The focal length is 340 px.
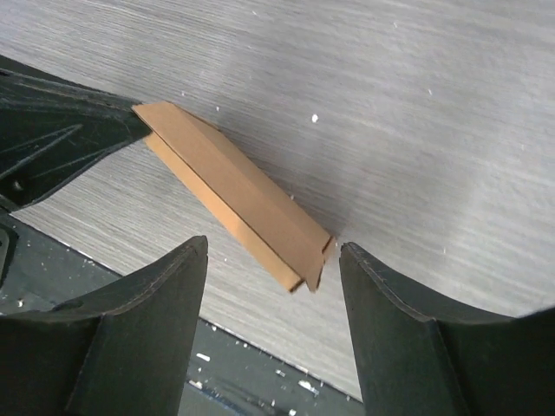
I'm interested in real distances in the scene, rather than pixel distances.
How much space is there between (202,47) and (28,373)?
274mm

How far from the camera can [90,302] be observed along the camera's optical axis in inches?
3.15

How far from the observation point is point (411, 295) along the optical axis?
0.283 ft

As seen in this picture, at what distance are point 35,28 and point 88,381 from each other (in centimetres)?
37.8

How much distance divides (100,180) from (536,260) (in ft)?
1.16

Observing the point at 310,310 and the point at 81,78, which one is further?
the point at 81,78

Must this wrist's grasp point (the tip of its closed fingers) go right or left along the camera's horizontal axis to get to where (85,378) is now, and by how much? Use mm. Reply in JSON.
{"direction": "left", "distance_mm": 33}

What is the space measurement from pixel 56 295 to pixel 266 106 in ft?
0.92

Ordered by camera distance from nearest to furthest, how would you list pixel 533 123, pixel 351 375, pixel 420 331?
pixel 420 331
pixel 533 123
pixel 351 375

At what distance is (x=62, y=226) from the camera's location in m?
0.33

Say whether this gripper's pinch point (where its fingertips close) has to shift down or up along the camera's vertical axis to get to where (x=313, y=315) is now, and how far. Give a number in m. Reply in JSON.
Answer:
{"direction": "down", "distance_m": 0.068}

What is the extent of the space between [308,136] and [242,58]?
0.08m

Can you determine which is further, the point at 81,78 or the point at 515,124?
the point at 81,78

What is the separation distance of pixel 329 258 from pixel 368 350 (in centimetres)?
15.1

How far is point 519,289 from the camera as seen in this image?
0.23 metres

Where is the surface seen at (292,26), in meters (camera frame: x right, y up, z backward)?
(0.010, 0.137, -0.254)

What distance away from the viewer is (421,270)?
0.799ft

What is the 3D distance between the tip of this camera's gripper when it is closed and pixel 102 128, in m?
0.11

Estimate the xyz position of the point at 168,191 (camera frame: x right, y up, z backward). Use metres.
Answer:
(-0.095, 0.014, -0.293)

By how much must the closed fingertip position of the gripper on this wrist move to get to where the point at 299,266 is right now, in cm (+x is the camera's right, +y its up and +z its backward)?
(1.3, -1.2, -2.1)

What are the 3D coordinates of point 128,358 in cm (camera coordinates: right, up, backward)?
(-3.3, -3.4, -7.5)

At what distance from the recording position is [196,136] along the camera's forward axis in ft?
0.63

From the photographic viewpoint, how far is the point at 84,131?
171mm

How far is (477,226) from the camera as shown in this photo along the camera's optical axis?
9.12 inches

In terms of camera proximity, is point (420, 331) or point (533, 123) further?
point (533, 123)

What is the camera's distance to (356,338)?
12.2 centimetres

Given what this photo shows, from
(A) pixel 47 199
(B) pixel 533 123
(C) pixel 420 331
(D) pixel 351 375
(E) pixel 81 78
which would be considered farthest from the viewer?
(A) pixel 47 199
